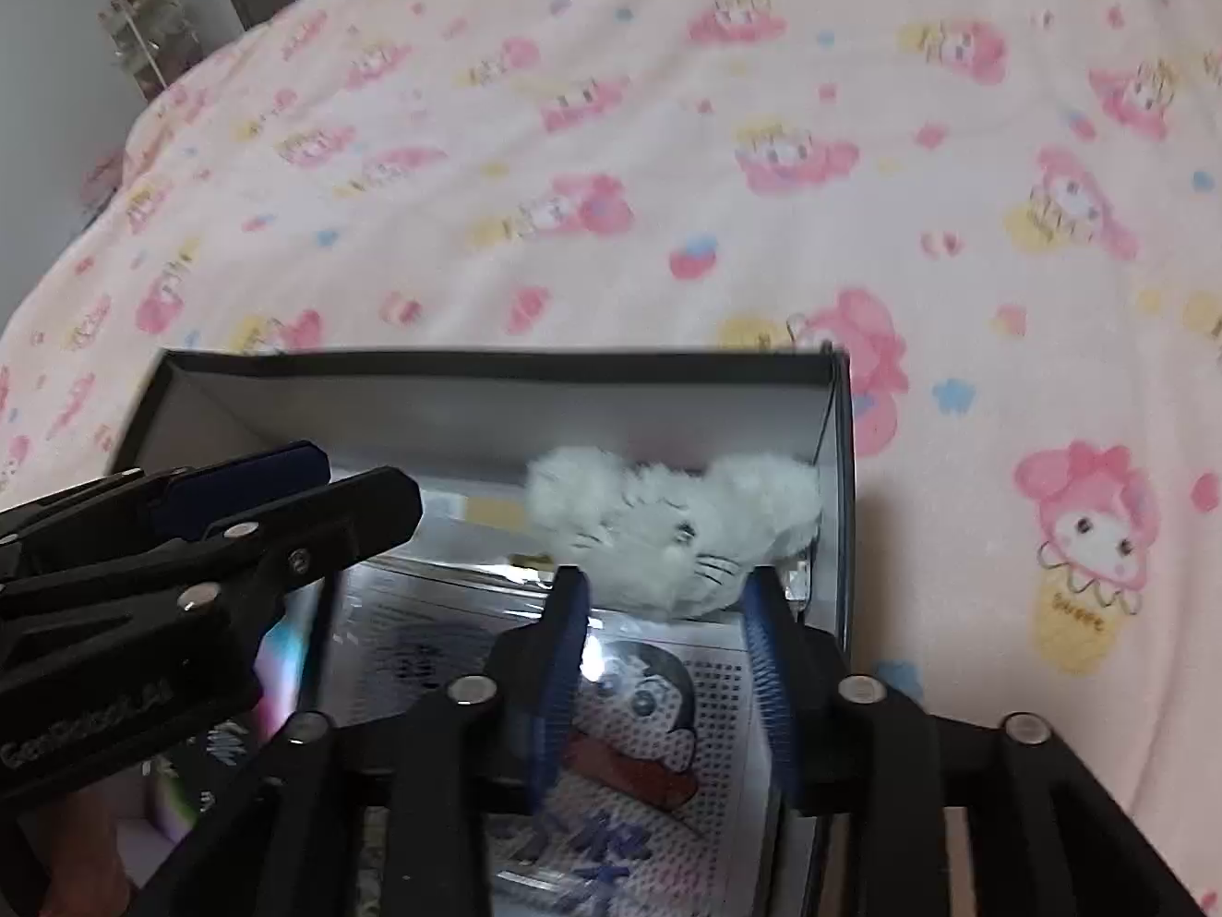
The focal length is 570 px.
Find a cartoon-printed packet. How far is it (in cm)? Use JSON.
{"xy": [637, 728], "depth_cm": 16.4}
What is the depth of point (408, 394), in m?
0.19
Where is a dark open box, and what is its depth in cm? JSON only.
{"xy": [488, 365], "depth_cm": 16.5}
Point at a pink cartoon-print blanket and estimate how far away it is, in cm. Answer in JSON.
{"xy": [855, 126], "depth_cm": 34.1}
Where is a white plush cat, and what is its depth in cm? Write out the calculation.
Location: (672, 532)
Endpoints: (670, 620), (675, 468)
Size in the image = √((675 - 670)² + (620 - 468)²) = 152 px
True size ≈ 4.8 cm
Distance from the camera = focal length · true size / size in the image = 570 · 4.8 / 152 = 18.0 cm
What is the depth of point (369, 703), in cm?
17.6
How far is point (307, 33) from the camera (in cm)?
52.5
